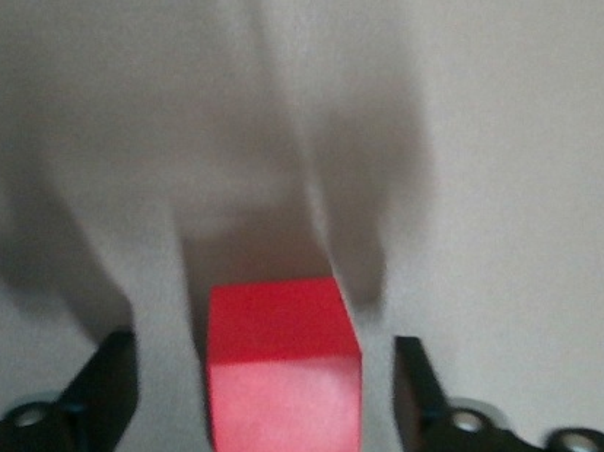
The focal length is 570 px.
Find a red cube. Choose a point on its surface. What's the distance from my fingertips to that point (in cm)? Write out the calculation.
Where the fingertips would meet: pixel (262, 380), depth ≈ 16.4 cm
Red cube: pixel (285, 356), depth ≈ 12.5 cm
Ahead = object depth - fingertip depth = 12.5 - 16.4 = -3.9 cm
Right of the fingertips ≈ 0.8 cm
Down from the fingertips ≈ -2.0 cm
Distance = sqrt(ahead^2 + right^2 + down^2) = sqrt((-3.9)^2 + 0.8^2 + (-2.0)^2) = 4.5 cm
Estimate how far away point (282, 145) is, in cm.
14.8
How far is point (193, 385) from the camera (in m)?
0.165
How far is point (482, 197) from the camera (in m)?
0.159
